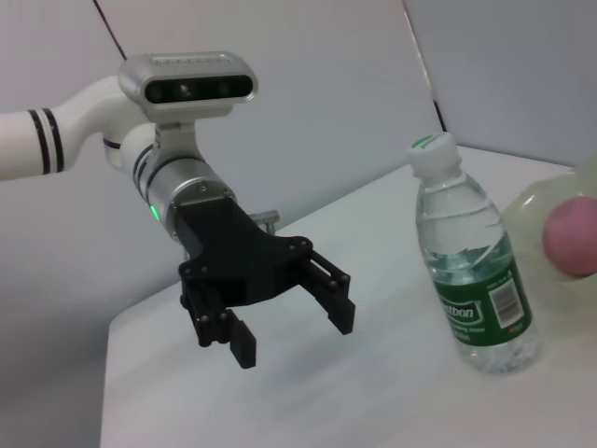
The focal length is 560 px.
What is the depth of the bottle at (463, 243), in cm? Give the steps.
Actual size: about 18.0 cm
Edges: (424, 138), (512, 370)
Size in pixels = sqrt((512 - 424)^2 + (370 - 138)^2) = 248 px
Distance from the camera = focal length * actual size / size in pixels = 560 * 18.0 / 248 = 40.6 cm
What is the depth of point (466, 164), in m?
0.80
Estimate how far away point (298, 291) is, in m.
0.66
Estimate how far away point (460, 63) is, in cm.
77.8
